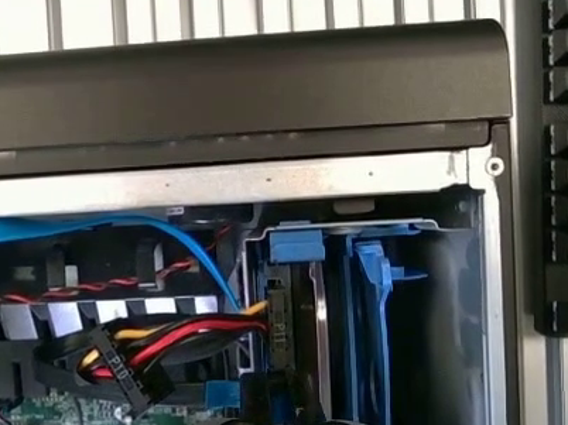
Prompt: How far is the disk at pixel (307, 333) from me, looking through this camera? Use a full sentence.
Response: The disk at pixel (307, 333) lies at roughly 7.0 in from the camera.

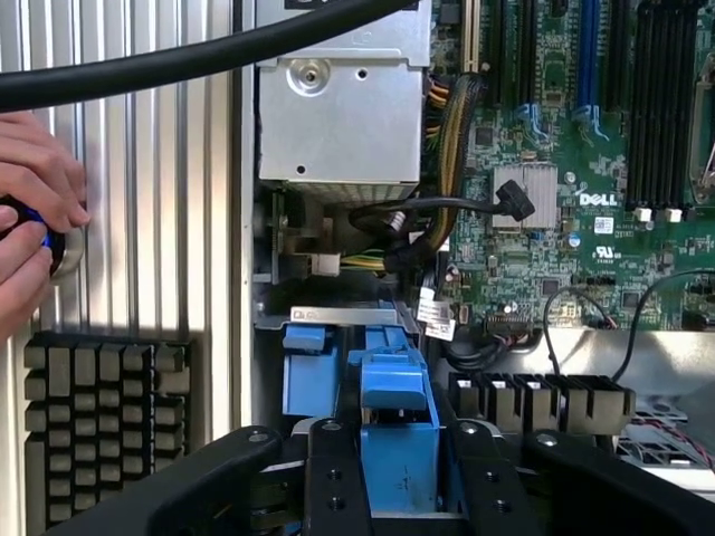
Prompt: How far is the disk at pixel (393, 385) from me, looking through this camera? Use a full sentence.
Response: The disk at pixel (393, 385) lies at roughly 4.6 in from the camera.

